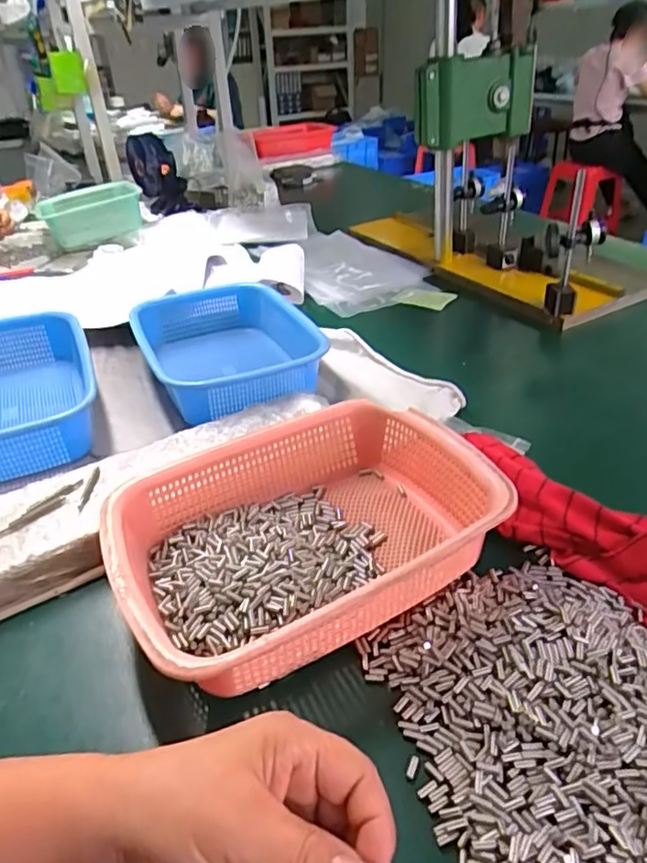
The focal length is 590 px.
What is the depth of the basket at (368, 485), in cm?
48.2
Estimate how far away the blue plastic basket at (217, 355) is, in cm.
78.0
